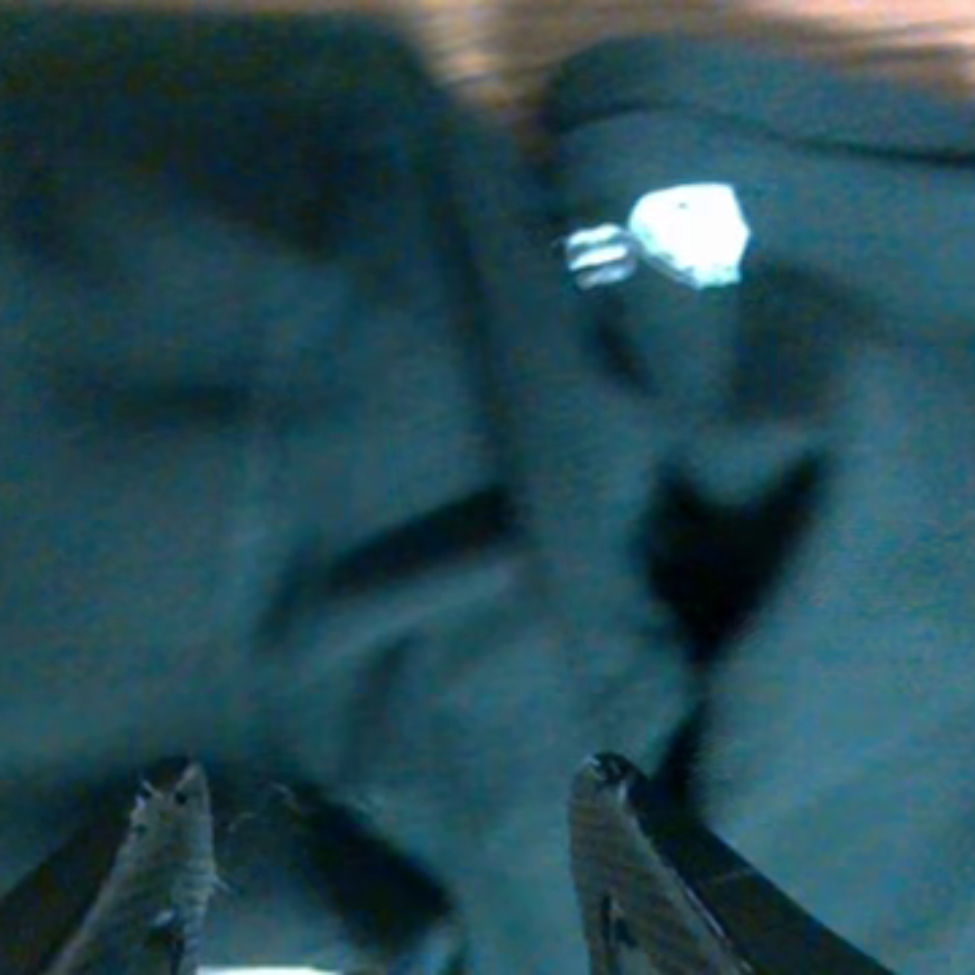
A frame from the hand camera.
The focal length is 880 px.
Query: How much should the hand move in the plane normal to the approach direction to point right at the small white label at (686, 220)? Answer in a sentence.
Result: The alignment correction needed for the small white label at (686, 220) in the gripper frame is 5.3 centimetres right and 4.6 centimetres up.
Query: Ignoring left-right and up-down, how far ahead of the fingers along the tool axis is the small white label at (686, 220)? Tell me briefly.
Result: Something like 9.1 centimetres.
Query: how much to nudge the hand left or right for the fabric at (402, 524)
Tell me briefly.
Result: Roughly 0.2 centimetres right for the fabric at (402, 524).
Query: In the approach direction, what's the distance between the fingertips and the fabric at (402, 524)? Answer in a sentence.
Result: It's 8.3 centimetres.
